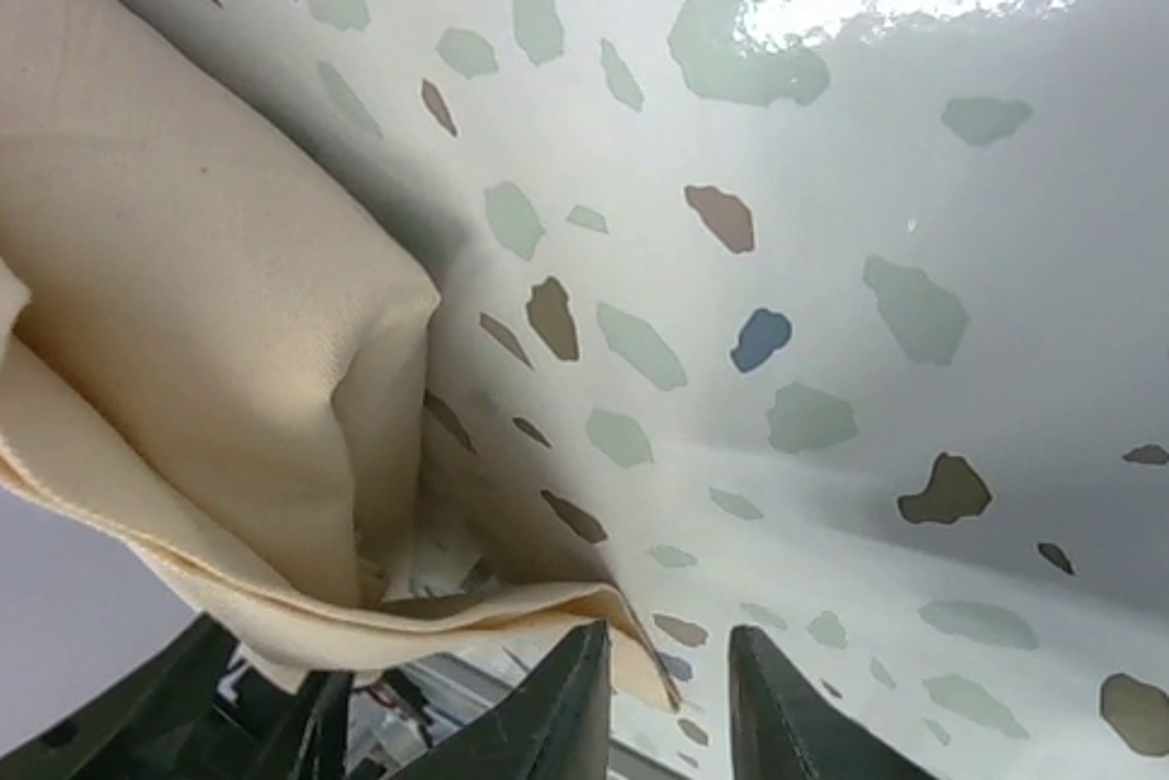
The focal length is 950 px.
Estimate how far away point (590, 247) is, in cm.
14.3
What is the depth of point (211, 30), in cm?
16.4
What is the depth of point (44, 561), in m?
0.761
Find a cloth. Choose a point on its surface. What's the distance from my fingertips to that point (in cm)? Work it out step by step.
Where the fingertips would meet: at (667, 644), depth ≈ 14.9 cm
Cloth: at (150, 319), depth ≈ 15.2 cm
Forward = object depth − fingertip depth = 15.2 − 14.9 = 0.3 cm
Right of the fingertips ≈ -8.4 cm
Down from the fingertips ≈ -5.2 cm
Straight-line distance = √(forward² + right² + down²) = √(0.3² + (-8.4)² + (-5.2)²) = 9.9 cm
